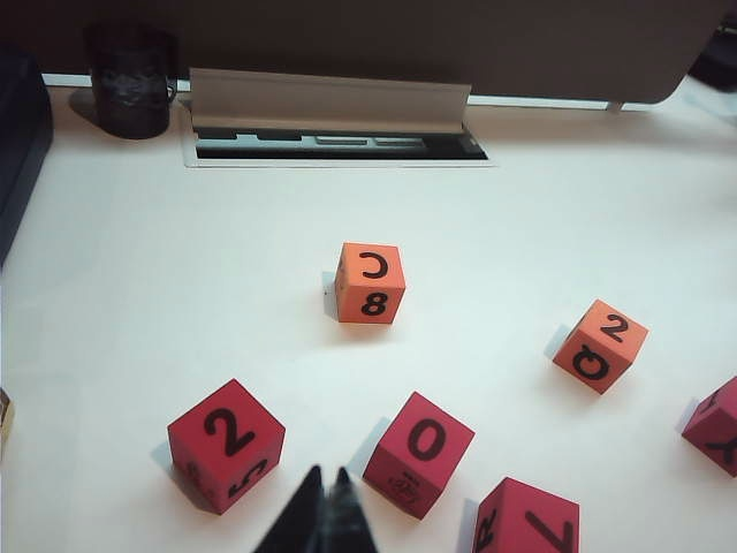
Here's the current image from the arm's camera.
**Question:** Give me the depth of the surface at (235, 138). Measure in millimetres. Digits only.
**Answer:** 623

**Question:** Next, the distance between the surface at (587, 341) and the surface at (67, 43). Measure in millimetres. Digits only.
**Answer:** 622

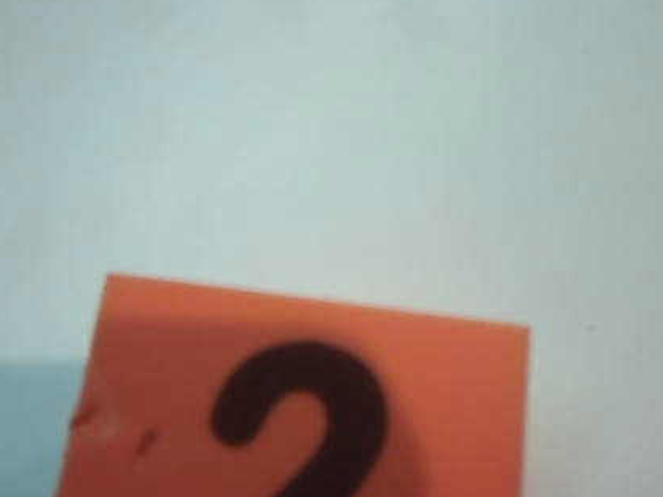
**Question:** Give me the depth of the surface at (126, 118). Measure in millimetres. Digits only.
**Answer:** 148

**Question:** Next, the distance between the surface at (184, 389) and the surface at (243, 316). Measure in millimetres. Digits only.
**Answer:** 9

